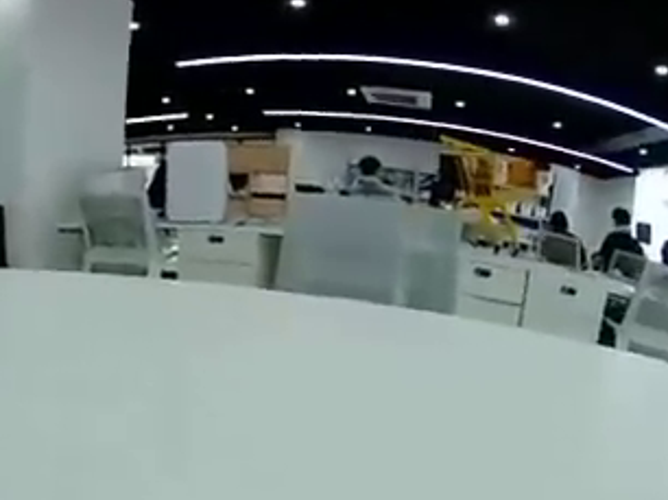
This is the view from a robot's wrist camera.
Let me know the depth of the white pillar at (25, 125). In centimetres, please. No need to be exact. approximately 217 cm
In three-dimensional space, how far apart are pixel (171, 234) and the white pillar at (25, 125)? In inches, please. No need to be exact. approximately 45 in
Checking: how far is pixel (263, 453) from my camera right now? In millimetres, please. approximately 245 mm
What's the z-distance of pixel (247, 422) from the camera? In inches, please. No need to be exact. approximately 11 in
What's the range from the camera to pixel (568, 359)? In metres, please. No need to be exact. approximately 0.54 m
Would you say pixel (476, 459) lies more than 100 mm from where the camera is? yes
